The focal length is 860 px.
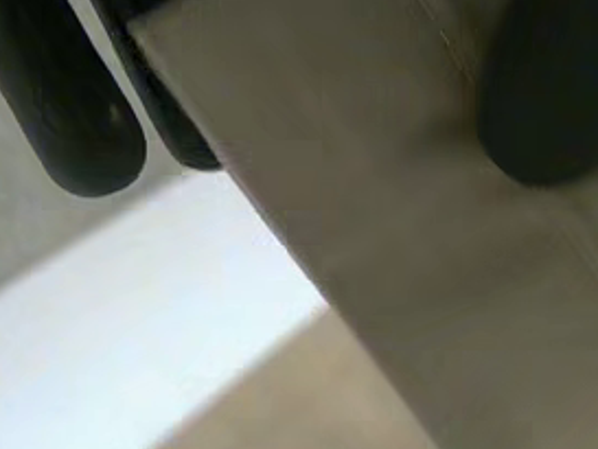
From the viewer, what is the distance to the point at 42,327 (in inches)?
21.67

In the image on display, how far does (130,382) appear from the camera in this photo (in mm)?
441

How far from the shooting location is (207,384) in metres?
0.411

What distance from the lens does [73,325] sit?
0.534 m

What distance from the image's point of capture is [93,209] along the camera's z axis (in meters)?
0.659

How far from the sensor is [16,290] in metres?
0.628

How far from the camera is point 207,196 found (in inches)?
24.73

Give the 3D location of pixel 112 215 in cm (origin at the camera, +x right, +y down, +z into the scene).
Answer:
(-14.3, -0.7, 66.6)

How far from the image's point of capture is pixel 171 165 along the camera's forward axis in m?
0.682

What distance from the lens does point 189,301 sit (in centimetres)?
49.7
